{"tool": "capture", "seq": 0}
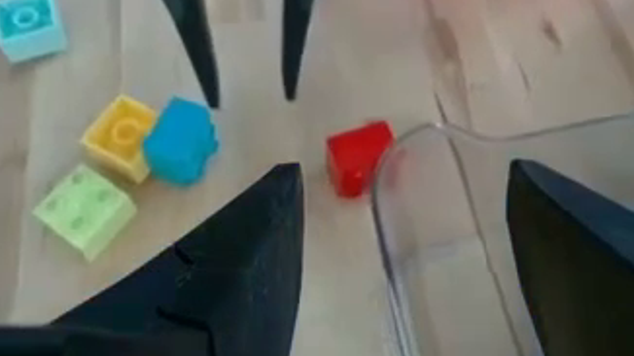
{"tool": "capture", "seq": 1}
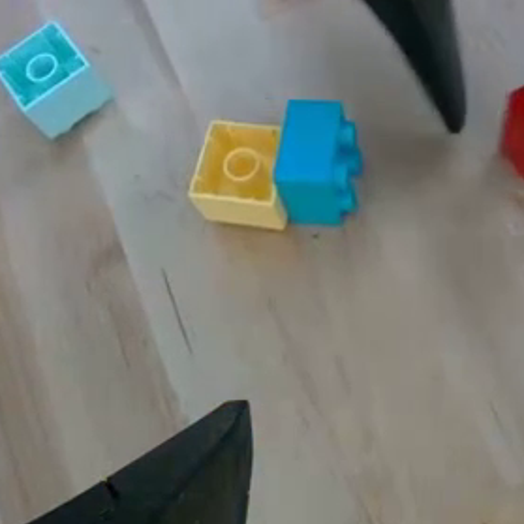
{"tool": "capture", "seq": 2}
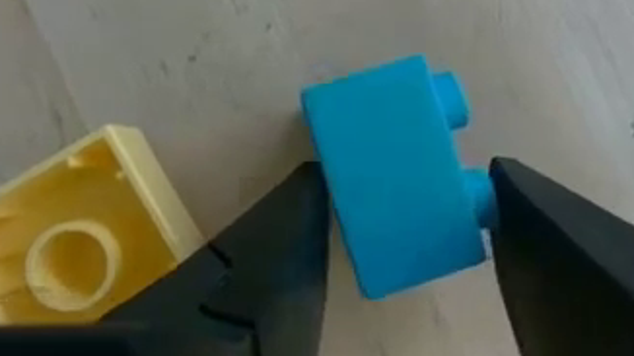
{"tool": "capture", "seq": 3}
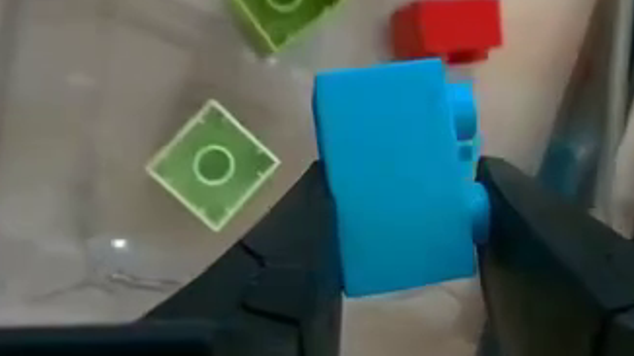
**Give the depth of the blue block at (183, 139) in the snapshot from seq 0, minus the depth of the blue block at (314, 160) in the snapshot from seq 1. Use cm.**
10.1 cm

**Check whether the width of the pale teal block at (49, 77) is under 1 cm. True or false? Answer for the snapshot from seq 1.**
false

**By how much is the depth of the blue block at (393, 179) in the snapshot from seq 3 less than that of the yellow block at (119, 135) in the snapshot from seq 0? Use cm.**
22.4 cm

